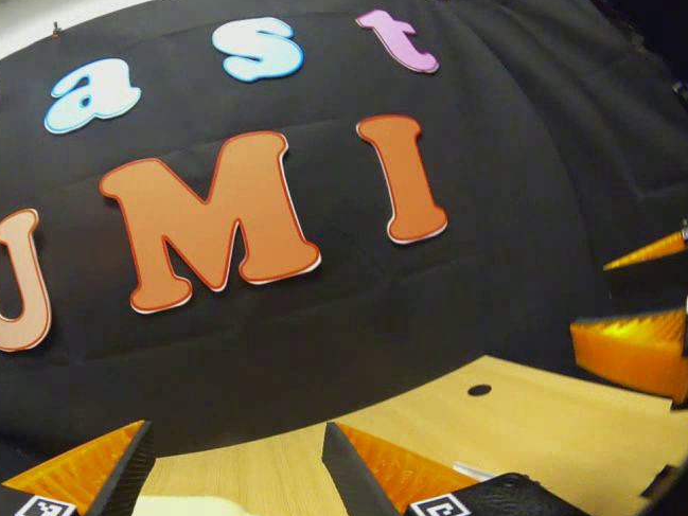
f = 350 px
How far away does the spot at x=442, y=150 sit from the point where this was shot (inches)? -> 32.2
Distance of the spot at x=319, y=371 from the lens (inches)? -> 26.9
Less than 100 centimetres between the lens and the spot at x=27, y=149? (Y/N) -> Y
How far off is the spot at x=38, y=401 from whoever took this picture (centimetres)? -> 44.6
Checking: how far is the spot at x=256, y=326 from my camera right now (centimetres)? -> 63.2
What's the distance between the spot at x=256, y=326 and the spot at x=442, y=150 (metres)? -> 0.663
